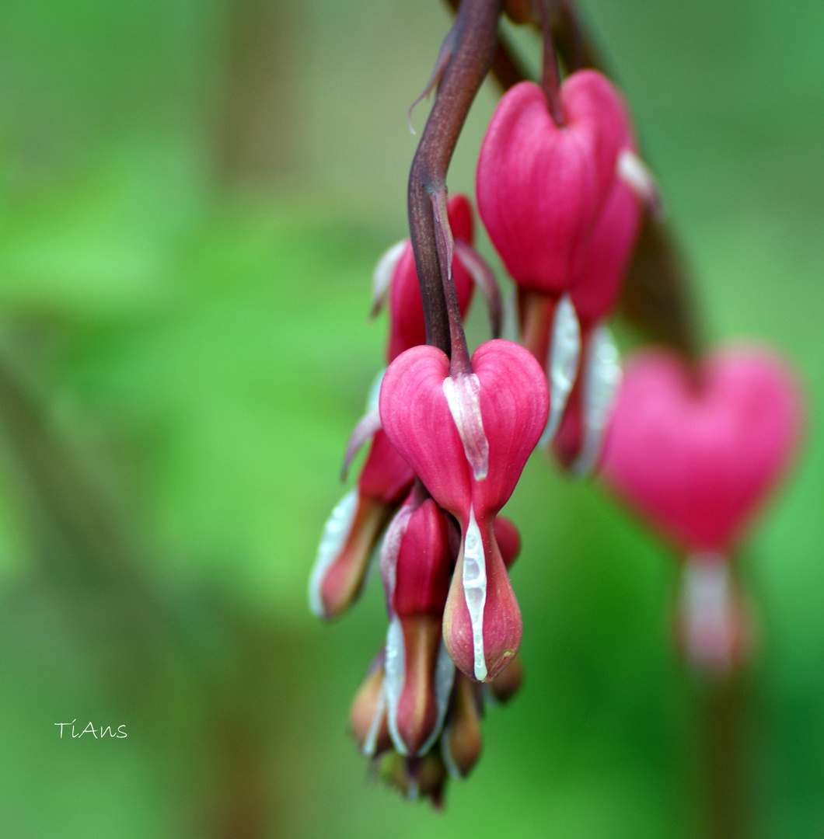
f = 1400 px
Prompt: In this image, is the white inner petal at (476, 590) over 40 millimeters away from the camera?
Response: Yes

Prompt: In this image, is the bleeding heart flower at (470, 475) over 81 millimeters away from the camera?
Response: Yes

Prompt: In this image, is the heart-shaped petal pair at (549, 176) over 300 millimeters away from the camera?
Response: No

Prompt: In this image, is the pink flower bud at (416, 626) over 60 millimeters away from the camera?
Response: Yes

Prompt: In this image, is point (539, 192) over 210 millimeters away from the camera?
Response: No

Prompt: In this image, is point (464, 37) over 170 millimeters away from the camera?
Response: No

